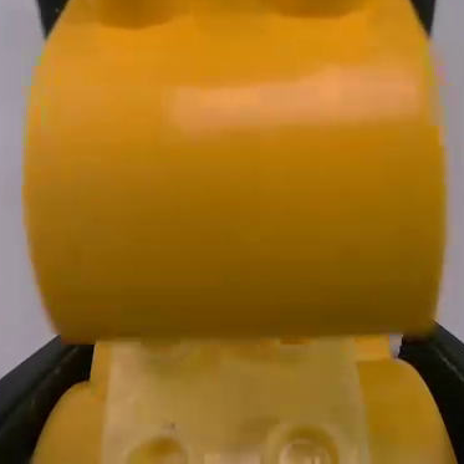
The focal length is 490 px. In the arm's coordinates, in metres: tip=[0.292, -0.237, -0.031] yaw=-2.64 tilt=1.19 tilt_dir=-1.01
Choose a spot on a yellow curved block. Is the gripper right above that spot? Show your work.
Yellow curved block: at (235, 158)
Going straight down, the gripper lands at: (253, 346)
Error right in the picture ≈ 0.007 m (as if seen from straight overhead; perspective puts the point's pixel left of the landing spot)
Error up in the picture ≈ -0.006 m (as if seen from straight overhead; perspective puts the point's pixel above the landing spot)
Picture right, in the arm's axes = (cos(yaw), sin(yaw)) = (cos(-2.64), sin(-2.64)) = (-0.877, -0.481)
Picture up, in the arm's axes = (-sin(yaw), cos(yaw)) = (0.481, -0.877)
Move = error right · picture right + error up · picture up = 0.007 · (-0.877, -0.481) + (-0.006) · (0.481, -0.877) = (-0.009, 0.002) m
Goal = tip + move = (0.292, -0.237) + (-0.009, 0.002) = (0.283, -0.235) m
Distance to move = √((-0.009)² + 0.002²) = 0.009 m
Lined up (within 0.02 m)? 0.009 < 0.02, so yes
